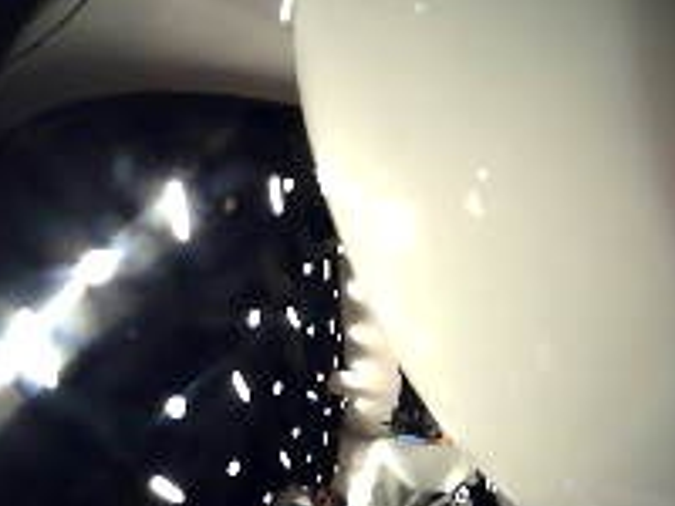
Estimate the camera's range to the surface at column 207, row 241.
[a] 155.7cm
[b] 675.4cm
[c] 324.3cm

[c]

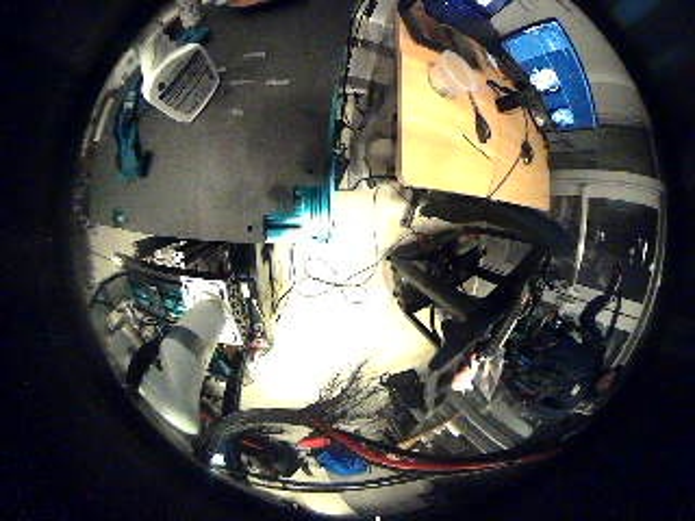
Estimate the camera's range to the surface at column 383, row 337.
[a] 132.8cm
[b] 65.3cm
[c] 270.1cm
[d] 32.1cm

[a]

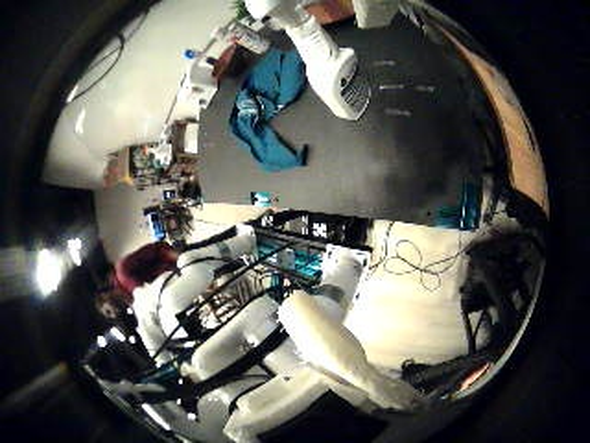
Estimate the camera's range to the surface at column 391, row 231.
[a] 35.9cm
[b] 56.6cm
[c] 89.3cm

[c]

